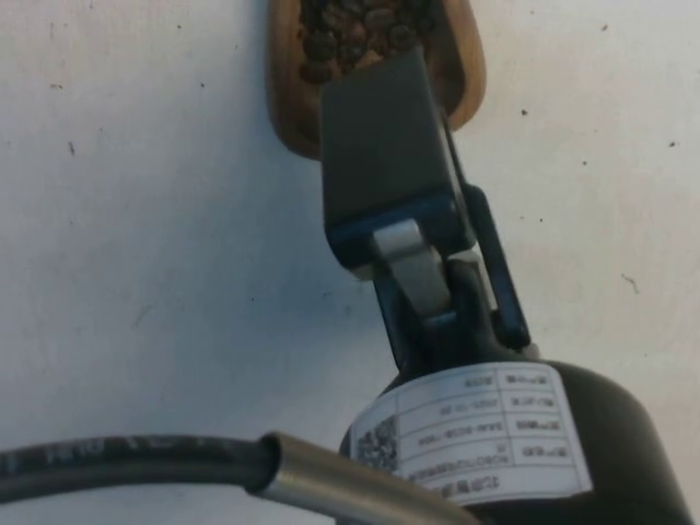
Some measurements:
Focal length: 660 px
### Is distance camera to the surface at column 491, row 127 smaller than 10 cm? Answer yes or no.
no

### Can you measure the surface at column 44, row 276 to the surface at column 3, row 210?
I'd say 34 mm.

